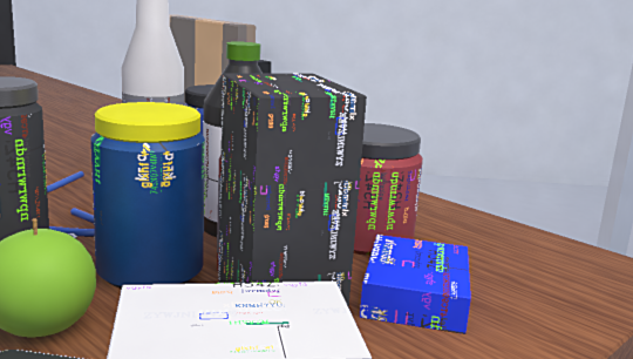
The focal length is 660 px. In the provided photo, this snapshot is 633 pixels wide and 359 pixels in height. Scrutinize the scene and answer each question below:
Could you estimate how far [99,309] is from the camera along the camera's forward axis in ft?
1.492

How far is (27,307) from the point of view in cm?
38.4

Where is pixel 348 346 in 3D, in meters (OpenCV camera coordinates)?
(0.015, 0.078, 0.309)

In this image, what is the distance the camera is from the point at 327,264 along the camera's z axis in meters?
0.410

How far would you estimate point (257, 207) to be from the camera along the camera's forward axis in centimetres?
38.1

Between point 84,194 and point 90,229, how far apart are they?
0.120m

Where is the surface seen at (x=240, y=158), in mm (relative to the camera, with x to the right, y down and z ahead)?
(-47, -13, 404)

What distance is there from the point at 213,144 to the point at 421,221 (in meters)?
0.231

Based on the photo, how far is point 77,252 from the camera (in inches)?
16.13

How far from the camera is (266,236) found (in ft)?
1.276

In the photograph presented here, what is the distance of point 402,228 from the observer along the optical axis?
1.882 feet

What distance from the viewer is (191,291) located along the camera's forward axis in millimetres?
350

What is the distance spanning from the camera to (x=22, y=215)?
0.483 metres

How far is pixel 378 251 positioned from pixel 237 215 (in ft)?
0.460

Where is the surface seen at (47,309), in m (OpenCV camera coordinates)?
(-0.162, 0.078, 0.388)
